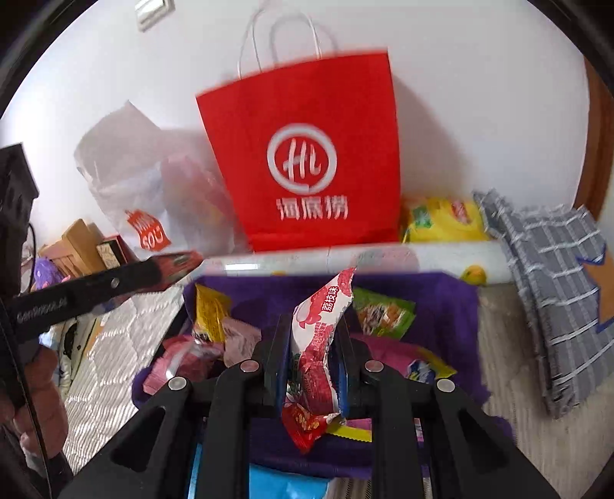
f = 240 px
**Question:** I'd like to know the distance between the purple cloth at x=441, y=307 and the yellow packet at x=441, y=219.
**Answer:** 14.0 cm

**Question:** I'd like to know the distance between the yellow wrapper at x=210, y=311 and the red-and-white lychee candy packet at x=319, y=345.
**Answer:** 18.5 cm

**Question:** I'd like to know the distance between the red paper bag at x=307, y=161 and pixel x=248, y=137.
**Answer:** 7.7 cm

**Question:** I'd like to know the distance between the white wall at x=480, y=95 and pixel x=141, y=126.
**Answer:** 50.6 cm

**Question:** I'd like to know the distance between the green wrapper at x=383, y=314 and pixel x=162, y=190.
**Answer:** 32.2 cm

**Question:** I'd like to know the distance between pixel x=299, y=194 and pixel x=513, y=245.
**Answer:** 27.5 cm

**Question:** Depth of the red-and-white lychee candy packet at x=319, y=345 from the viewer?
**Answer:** 9.2 cm

